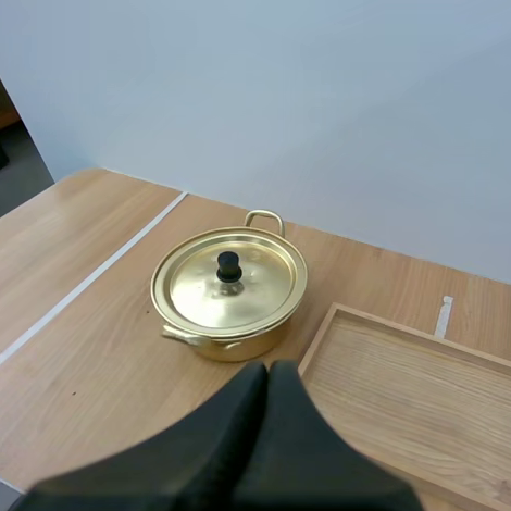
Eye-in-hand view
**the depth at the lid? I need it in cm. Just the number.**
45.1

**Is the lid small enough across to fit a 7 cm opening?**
No

